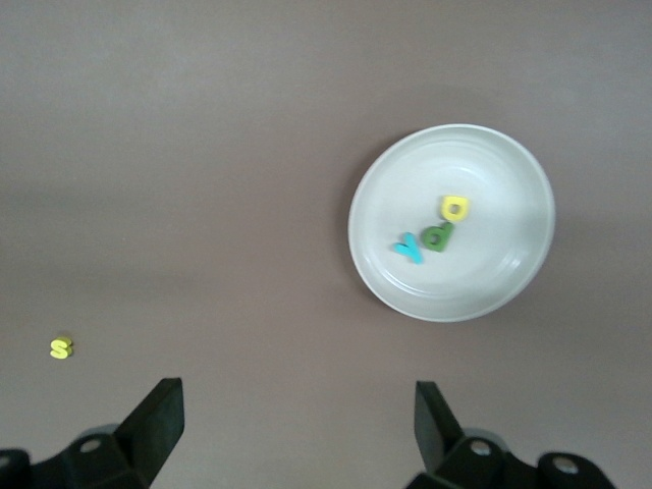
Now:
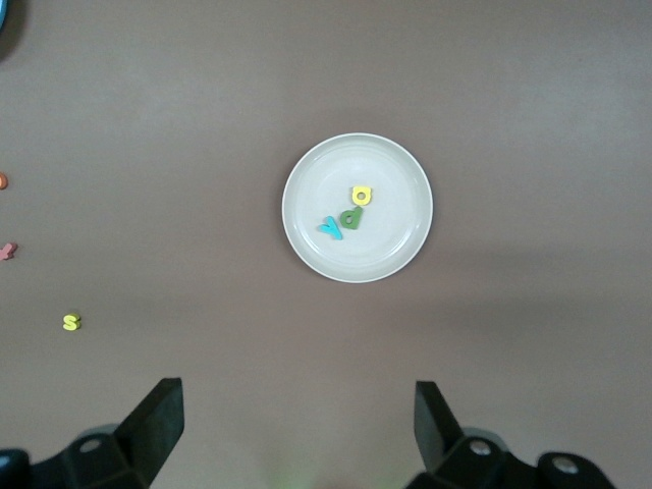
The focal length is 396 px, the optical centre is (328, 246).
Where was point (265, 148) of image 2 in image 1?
[329, 136]
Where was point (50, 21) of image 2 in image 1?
out of view
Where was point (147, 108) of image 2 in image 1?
[168, 72]
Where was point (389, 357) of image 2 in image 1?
[463, 408]
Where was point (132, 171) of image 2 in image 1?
[145, 159]
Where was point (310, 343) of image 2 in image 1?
[365, 388]
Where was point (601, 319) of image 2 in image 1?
out of view
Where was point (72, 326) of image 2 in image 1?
[62, 353]
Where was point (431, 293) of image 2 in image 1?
[527, 336]
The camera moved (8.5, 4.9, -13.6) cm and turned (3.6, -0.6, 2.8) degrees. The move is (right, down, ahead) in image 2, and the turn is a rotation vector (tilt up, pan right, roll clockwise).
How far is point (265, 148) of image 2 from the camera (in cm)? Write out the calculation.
In image 1: (329, 136)
Lens distortion: small
Without the rotation = (329, 136) rotated by (-3.6, 0.6, -2.8) degrees = (328, 162)
Disparity in x = 328 − 265 = 63 px
Pixels from centre = 328 − 328 = 0 px
Depth = (focal length × move right − pixels from centre × move ahead) / disparity = (396 × 8.5 − 0 × (-13.6)) / 63 = (3366 − 0) / 63 = 3366 / 63 = 53.4 cm
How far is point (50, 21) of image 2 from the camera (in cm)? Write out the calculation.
In image 1: out of view, so can't triangulate
Estimated depth ≈ 50.1 cm
